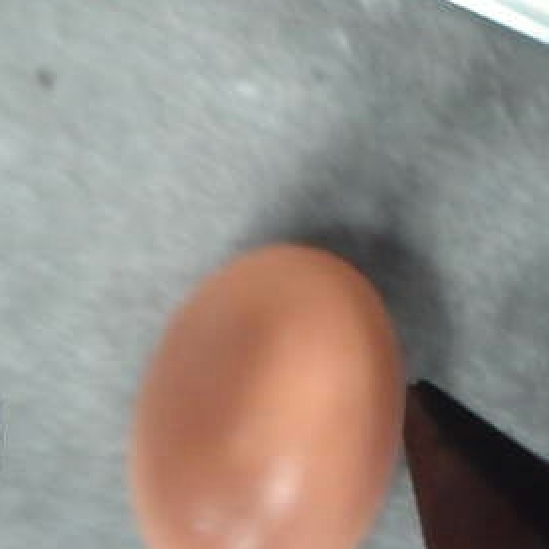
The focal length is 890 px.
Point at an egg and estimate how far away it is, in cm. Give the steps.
Location: (270, 401)
Endpoints: (140, 394), (393, 466)
Size in the image = sqrt((393 - 140)^2 + (466 - 394)^2) = 263 px
Actual size ≈ 4.2 cm
Distance = focal length * actual size / size in the image = 890 * 4.2 / 263 = 14.2 cm
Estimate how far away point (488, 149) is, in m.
0.166
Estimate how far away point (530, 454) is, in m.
0.098
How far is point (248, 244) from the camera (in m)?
0.173
